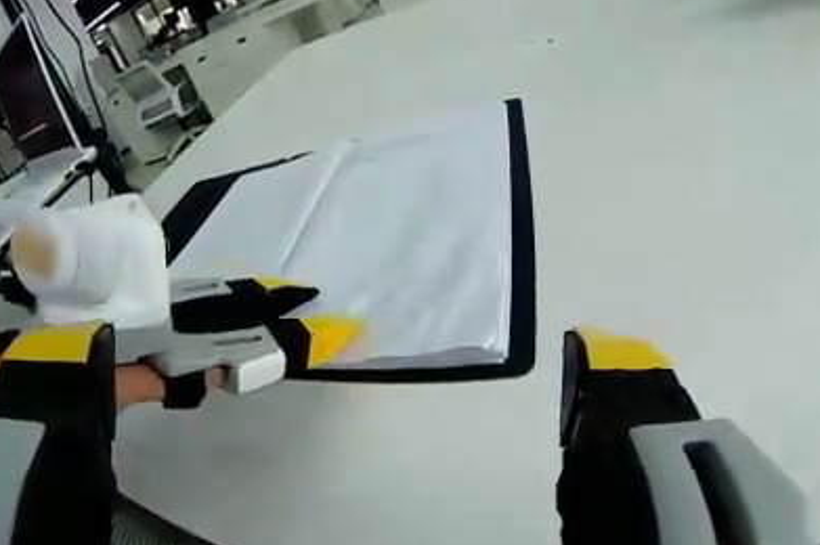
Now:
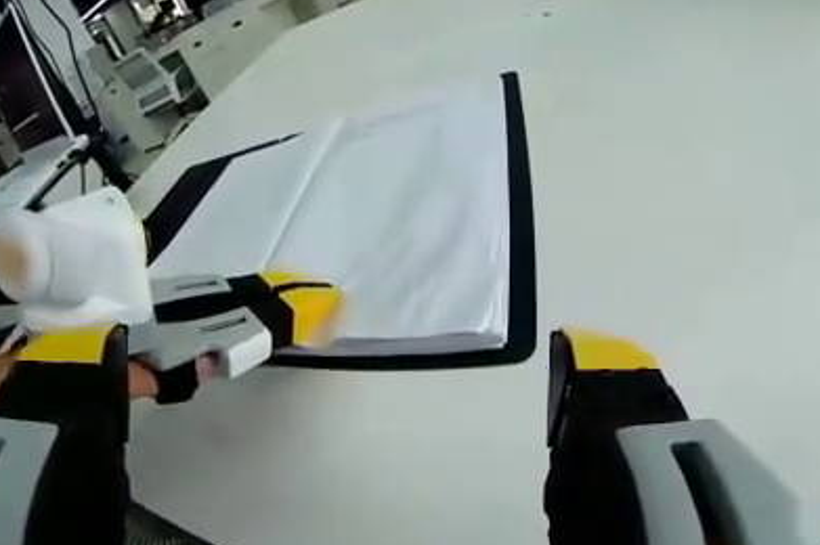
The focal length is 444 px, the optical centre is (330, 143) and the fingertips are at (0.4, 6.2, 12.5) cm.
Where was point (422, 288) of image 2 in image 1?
[429, 307]
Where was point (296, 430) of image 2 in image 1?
[308, 440]
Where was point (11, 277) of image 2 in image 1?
[35, 269]
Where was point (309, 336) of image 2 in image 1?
[324, 357]
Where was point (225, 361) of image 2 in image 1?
[235, 375]
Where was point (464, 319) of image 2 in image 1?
[470, 334]
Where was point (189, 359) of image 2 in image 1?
[199, 369]
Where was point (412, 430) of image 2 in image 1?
[420, 440]
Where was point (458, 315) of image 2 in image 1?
[464, 331]
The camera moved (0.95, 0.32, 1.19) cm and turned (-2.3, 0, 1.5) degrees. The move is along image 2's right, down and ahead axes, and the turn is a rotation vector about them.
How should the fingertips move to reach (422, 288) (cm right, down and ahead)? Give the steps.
Same point in image 1: (429, 307)
Lens distortion: too large to triangulate
Depth ≈ 24.2 cm
Right of the camera ≈ 5.3 cm
Down from the camera ≈ 8.3 cm
Offset = (right, down, depth) - fingertips = (5.3, 8.3, 24.2) - (0.4, 6.2, 12.5) = (4.9, 2.1, 11.7) cm
Is that point where the fingertips would close? no
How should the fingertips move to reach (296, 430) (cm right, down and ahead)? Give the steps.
Same point in image 1: (308, 440)
Lens distortion: too large to triangulate
Depth ≈ 20.9 cm
Right of the camera ≈ -1.9 cm
Down from the camera ≈ 16.0 cm
Offset = (right, down, depth) - fingertips = (-1.9, 16.0, 20.9) - (0.4, 6.2, 12.5) = (-2.3, 9.8, 8.4) cm
Is that point where the fingertips would close? no
